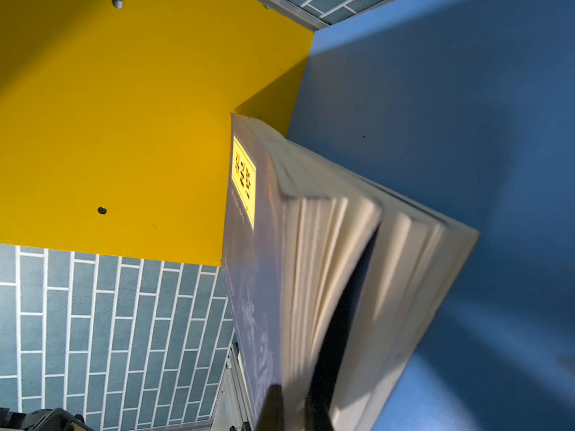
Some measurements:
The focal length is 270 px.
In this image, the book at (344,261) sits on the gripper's right.
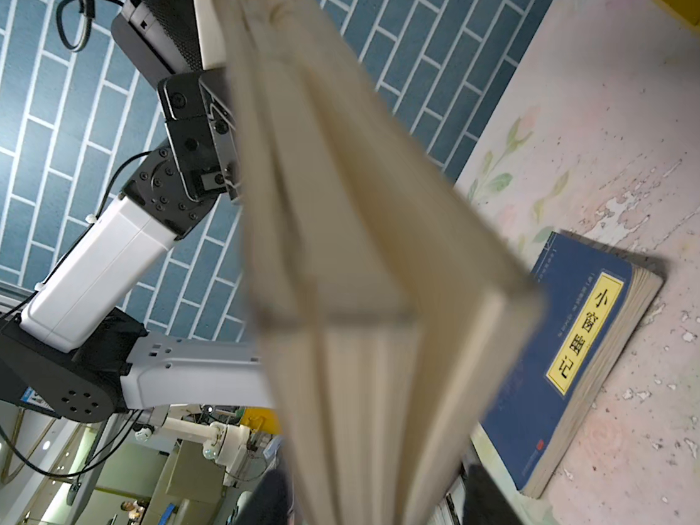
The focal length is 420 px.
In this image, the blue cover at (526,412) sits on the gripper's right.
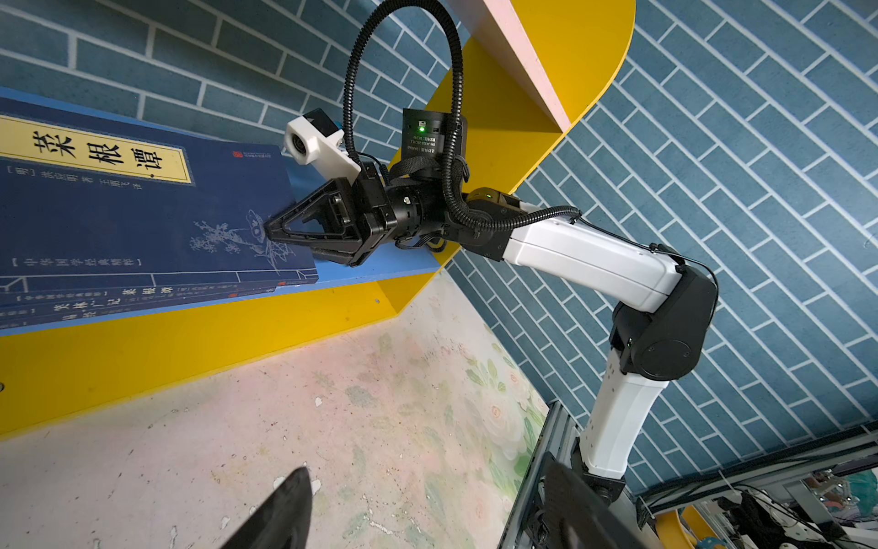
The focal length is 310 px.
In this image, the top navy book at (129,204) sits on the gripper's left.
